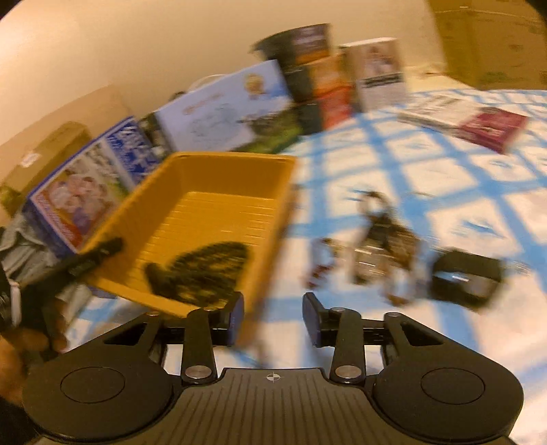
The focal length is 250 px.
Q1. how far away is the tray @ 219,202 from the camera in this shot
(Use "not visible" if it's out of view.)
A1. 15.9 inches from the camera.

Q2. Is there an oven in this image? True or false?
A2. False.

